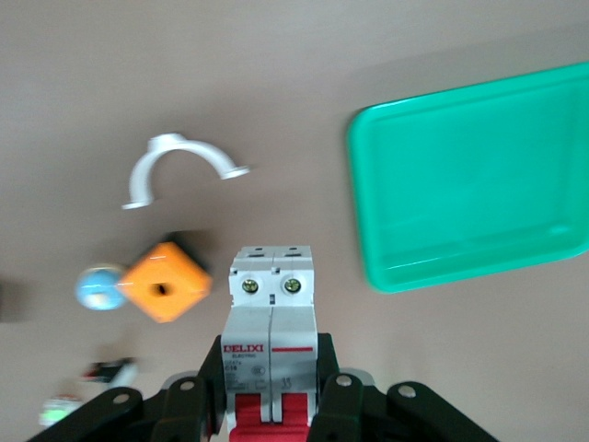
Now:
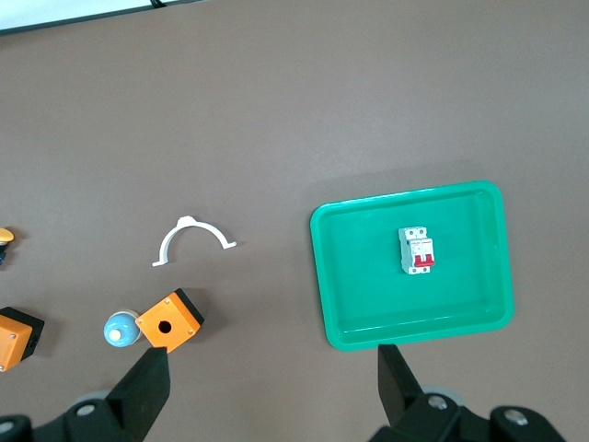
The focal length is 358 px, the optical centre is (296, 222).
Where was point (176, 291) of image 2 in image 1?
[170, 239]
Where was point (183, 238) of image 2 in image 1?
[165, 164]
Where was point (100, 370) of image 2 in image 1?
[88, 331]
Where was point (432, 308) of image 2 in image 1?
[497, 234]
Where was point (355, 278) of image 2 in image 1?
[406, 204]
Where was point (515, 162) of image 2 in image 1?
out of view
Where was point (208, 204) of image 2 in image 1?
[195, 112]
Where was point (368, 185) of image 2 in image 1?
[435, 71]
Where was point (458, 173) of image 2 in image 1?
[570, 46]
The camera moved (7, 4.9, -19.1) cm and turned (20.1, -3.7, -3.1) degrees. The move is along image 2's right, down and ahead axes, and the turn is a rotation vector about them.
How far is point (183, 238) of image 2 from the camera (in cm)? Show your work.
In image 1: (165, 164)
Lens distortion: small
With the camera's turn undone = (165, 164) rotated by (-20.1, 3.7, 3.1) degrees = (190, 284)
Disparity in y = 284 - 238 = 46 px
Pixels from centre = 284 - 222 = 62 px
Depth = (focal length × move down - pixels from centre × move ahead) / disparity = (358 × 4.9 - 62 × (-19.1)) / 46 = (1754.2 - (-1184.2)) / 46 = 2938.4 / 46 = 63.9 cm
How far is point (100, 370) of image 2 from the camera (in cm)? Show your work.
In image 1: (88, 331)
Lens distortion: small
With the camera's turn undone = (88, 331) rotated by (-20.1, 3.7, 3.1) degrees = (73, 470)
Disparity in y = 470 - 370 = 100 px
Pixels from centre = 470 - 222 = 248 px
Depth = (focal length × move down - pixels from centre × move ahead) / disparity = (358 × 4.9 - 248 × (-19.1)) / 100 = (1754.2 - (-4736.8)) / 100 = 6491 / 100 = 64.9 cm
